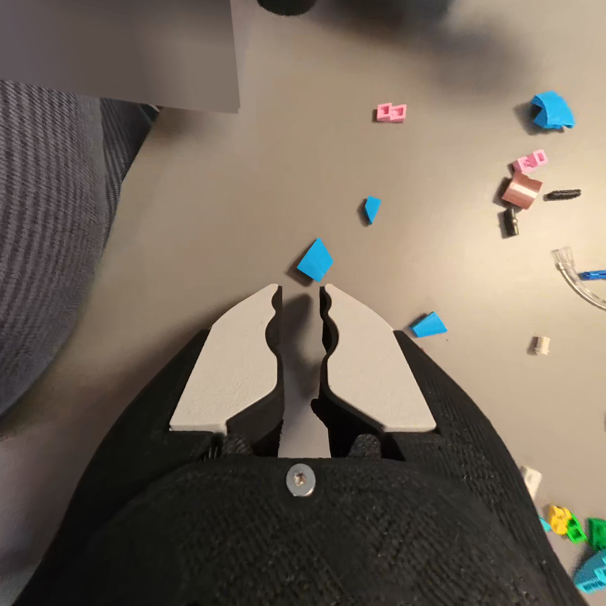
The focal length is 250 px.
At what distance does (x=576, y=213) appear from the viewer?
0.149 meters

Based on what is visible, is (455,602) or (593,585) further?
(593,585)

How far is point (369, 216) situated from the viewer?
0.151 m

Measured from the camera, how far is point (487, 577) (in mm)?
39

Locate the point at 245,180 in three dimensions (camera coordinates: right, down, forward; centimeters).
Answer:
(-3.7, -7.7, 16.1)

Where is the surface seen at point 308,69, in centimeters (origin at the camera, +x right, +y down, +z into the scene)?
(0.3, -14.5, 15.8)

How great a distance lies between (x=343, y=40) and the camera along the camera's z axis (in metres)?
0.157

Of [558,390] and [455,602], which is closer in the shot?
[455,602]

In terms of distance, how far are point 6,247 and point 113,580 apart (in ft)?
0.346

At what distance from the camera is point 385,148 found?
6.13 inches

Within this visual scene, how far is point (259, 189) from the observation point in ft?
0.526

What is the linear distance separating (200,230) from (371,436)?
15.2 centimetres

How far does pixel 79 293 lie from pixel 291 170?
13.4 cm

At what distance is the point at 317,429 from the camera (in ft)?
0.519

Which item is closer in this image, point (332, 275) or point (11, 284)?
point (11, 284)

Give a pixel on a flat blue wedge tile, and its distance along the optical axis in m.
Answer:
[315,261], 0.153 m

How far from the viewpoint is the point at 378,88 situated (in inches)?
6.13

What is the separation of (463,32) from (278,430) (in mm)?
266
